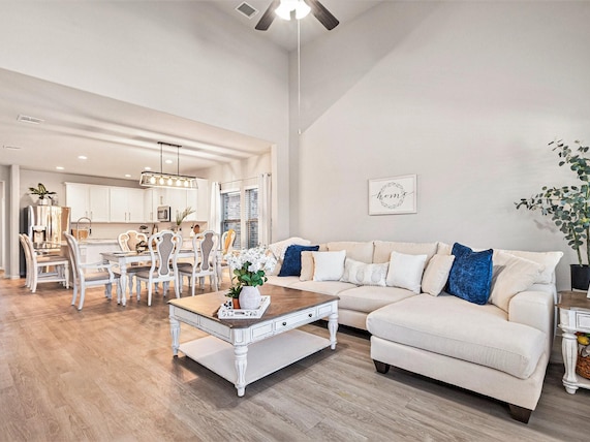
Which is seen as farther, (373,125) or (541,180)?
(373,125)

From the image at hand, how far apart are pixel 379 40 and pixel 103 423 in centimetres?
512

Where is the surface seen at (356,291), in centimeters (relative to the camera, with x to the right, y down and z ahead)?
(66, 75, 323)

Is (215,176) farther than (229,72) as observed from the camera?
Yes

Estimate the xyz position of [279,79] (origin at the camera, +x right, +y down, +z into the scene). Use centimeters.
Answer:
(-27, -252, 546)

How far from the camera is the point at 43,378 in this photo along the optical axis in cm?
242

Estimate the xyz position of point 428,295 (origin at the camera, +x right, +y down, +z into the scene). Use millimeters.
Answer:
(1296, 728, 2931)

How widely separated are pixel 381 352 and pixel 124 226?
944 centimetres

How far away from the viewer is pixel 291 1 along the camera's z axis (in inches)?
109

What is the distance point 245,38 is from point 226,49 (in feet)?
1.52

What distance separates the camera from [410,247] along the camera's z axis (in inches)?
141

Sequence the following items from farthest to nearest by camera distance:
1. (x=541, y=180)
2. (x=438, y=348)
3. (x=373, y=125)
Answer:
(x=373, y=125) → (x=541, y=180) → (x=438, y=348)

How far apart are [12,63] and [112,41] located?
970 mm

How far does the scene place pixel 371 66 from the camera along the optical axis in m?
4.45

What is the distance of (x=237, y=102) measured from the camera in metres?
4.73

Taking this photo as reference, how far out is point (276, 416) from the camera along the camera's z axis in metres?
1.88

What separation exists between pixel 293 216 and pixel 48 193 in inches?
264

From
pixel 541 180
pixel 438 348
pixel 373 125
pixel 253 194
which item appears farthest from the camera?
pixel 253 194

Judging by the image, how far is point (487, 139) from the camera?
342cm

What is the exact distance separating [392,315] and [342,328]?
124cm

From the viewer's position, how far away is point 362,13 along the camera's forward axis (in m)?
4.57

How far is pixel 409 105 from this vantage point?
4048 mm
